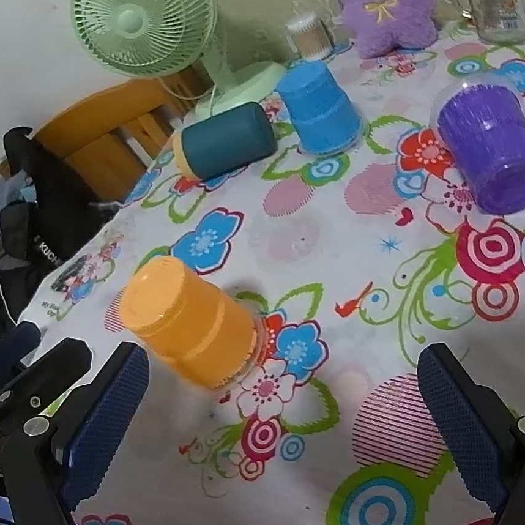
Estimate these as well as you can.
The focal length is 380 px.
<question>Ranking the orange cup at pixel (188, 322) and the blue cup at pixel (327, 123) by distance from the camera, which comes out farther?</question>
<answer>The blue cup.</answer>
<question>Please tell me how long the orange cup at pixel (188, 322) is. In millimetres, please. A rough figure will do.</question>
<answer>About 94 mm.</answer>
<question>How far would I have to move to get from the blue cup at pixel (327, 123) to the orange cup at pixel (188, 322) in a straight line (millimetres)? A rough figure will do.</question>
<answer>About 226 mm.</answer>
